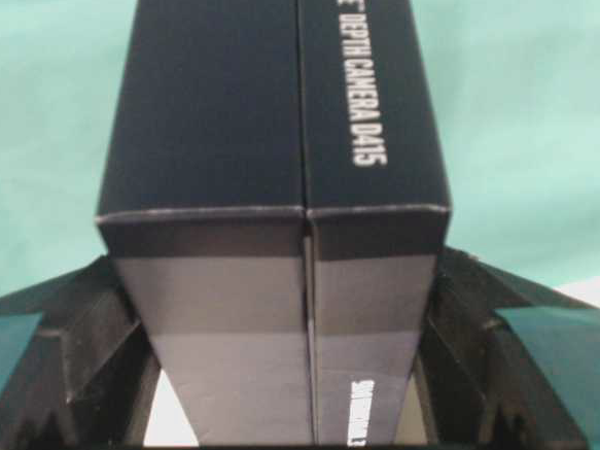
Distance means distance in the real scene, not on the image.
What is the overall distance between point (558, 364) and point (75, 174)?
345mm

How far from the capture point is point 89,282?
124mm

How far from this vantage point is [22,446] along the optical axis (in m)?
0.086

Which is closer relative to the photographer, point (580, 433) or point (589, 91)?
point (580, 433)

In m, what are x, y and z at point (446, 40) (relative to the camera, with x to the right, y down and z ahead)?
(0.082, -0.104, 0.372)

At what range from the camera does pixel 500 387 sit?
0.346 feet

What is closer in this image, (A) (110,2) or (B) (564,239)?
(A) (110,2)

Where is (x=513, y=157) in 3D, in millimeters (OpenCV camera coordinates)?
(135, -43, 419)

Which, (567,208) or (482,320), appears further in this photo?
(567,208)

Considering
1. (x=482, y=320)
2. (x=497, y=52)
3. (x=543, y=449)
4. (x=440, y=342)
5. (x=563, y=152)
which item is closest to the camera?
(x=543, y=449)

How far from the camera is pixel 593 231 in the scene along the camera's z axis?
1.507 feet

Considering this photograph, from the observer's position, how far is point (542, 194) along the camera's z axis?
437 millimetres

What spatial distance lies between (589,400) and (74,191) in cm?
35.3

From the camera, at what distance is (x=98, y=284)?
124 millimetres

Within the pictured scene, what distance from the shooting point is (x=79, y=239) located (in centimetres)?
41.1

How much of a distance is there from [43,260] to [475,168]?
0.925 ft

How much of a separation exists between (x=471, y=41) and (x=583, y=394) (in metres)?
0.316

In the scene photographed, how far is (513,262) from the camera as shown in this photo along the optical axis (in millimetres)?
467

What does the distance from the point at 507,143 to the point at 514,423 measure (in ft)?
1.103

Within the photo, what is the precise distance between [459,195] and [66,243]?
0.254 metres

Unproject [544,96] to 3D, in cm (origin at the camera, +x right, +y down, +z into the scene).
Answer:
(14.8, -7.8, 39.9)

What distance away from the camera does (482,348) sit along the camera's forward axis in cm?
11.1

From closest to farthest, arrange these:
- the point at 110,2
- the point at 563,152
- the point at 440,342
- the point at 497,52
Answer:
the point at 440,342, the point at 110,2, the point at 497,52, the point at 563,152
